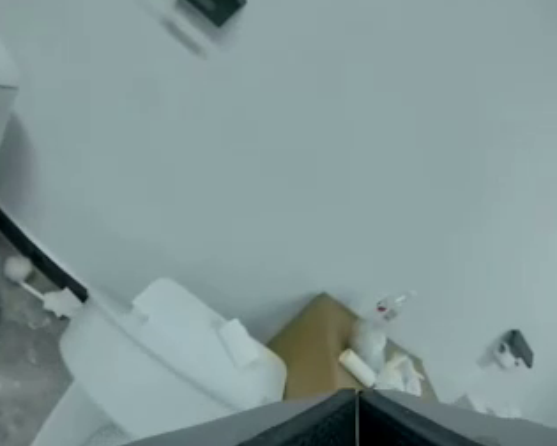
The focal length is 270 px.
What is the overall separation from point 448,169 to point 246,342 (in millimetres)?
732

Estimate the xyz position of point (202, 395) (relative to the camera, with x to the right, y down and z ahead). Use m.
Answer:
(-0.161, 0.319, 0.460)

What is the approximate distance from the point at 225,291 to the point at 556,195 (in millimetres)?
1249

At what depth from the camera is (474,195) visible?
705mm

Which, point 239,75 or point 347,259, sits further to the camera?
point 347,259

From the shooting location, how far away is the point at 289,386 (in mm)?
596

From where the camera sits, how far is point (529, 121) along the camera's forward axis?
24.05 inches

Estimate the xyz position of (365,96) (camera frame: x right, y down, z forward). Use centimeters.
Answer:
(21.4, -34.4, 66.8)

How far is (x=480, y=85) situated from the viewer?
610 millimetres

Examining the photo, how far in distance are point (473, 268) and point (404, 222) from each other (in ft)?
1.125

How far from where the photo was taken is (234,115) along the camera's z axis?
0.715m

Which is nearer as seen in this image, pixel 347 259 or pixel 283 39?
pixel 283 39

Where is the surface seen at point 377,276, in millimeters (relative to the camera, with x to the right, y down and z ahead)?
(317, 173, 814)

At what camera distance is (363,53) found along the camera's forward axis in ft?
2.084

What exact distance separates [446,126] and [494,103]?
185 mm

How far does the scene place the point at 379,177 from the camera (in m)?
0.725

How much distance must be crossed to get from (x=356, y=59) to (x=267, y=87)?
0.239 metres

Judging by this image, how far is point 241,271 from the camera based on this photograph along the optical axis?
844mm

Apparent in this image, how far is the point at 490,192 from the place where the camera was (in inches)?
27.39

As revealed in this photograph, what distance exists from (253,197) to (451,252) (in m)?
0.660
